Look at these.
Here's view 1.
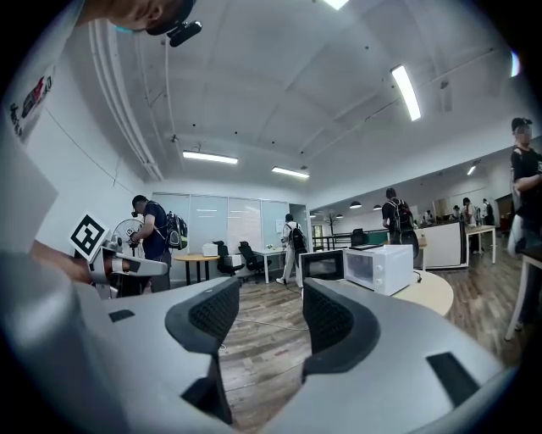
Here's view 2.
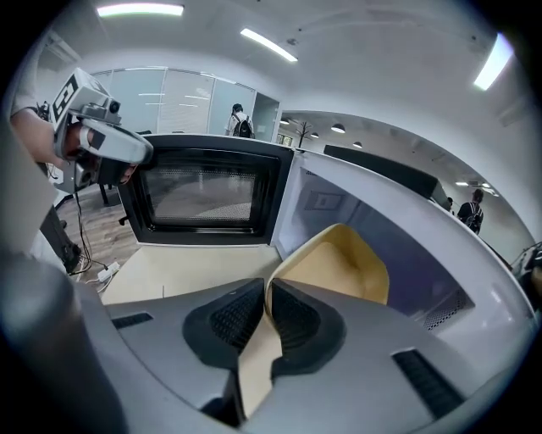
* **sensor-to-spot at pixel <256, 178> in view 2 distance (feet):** 0.8
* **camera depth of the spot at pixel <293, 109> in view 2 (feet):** 10.4
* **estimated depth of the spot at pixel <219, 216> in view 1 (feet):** 12.1
